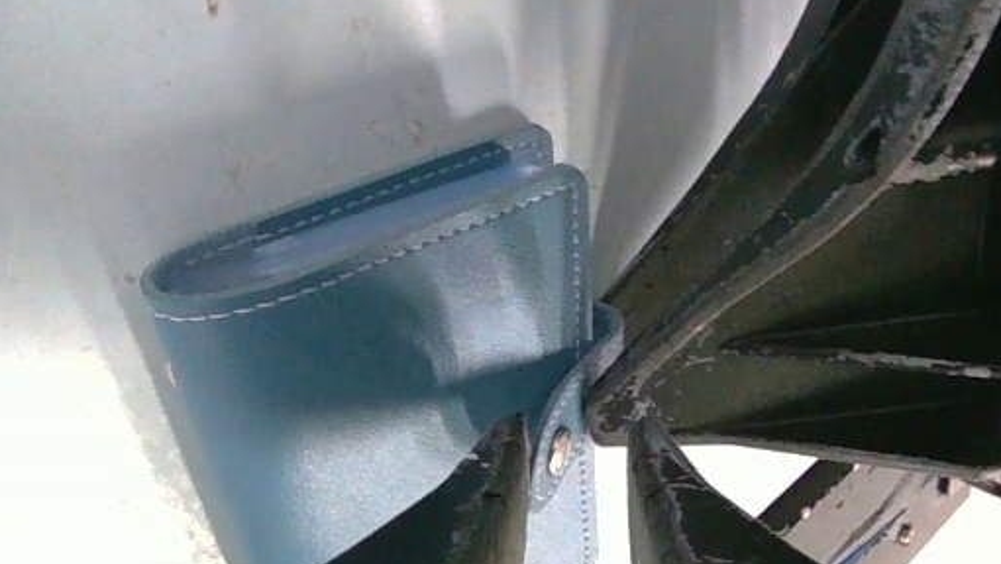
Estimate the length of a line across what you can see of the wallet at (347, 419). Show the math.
Physical size ~ 7.8 cm
Opposite edges: (202, 460), (616, 345)
Size in the image = sqrt((616 - 202)**2 + (460 - 345)**2) = 430 px
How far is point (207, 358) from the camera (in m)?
0.120
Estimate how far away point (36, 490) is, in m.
0.127
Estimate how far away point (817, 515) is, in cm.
33.2
